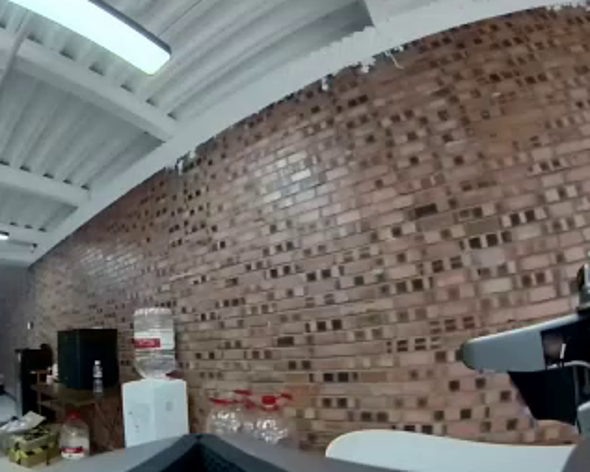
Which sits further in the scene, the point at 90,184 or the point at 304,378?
the point at 90,184

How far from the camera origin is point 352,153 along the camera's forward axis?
1515 millimetres

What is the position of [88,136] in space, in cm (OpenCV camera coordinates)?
(-175.5, -100.3, 206.9)

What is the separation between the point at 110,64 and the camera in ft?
5.13

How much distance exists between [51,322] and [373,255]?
3781 millimetres

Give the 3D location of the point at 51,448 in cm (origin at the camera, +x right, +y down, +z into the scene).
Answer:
(-202.7, 188.7, 138.3)

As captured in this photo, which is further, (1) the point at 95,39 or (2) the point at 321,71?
(2) the point at 321,71

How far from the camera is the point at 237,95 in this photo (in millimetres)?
1961

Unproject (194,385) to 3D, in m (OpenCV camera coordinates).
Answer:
(-0.592, 0.954, 1.544)

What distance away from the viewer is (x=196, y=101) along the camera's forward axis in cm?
217.1

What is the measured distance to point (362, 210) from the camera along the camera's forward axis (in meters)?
1.43

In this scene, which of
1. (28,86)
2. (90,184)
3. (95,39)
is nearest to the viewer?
(95,39)

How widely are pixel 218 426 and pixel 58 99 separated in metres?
2.54

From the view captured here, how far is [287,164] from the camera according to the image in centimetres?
165.4

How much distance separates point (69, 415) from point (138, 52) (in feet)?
8.86

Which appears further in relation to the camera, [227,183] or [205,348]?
[227,183]

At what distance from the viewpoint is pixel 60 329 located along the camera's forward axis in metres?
2.43

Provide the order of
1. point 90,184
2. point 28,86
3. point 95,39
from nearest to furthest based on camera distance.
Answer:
point 95,39 → point 28,86 → point 90,184

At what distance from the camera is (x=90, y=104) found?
5.853 ft

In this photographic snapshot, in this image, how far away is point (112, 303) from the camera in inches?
81.20

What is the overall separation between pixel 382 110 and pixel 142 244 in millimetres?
1888

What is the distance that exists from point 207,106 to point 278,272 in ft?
5.30

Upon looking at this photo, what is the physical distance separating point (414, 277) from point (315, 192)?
2.087ft
